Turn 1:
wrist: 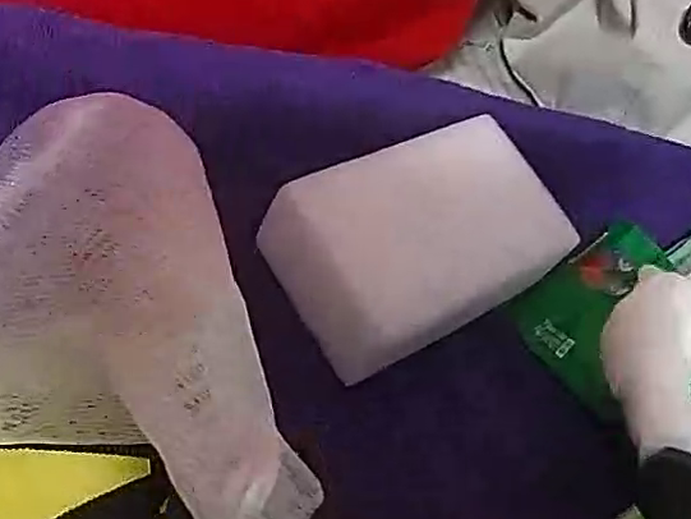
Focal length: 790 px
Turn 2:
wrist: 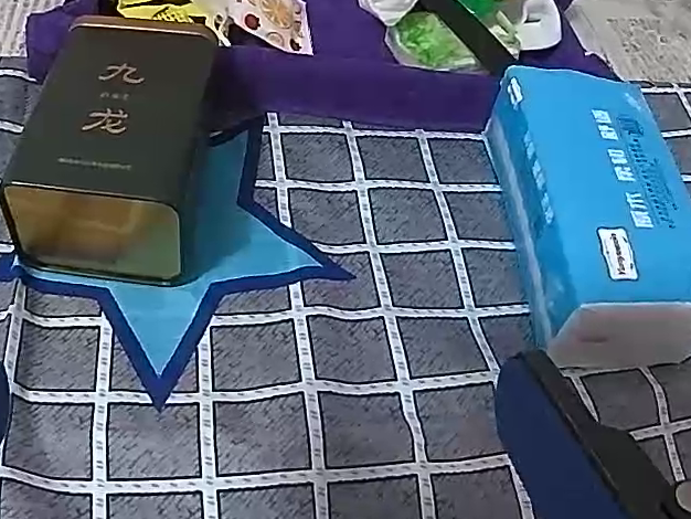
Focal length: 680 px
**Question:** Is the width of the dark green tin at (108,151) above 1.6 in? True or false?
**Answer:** true

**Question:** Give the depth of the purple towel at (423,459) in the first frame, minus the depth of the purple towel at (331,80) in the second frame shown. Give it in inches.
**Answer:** -6.7

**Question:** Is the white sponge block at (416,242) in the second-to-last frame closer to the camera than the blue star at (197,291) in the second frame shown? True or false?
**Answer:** true

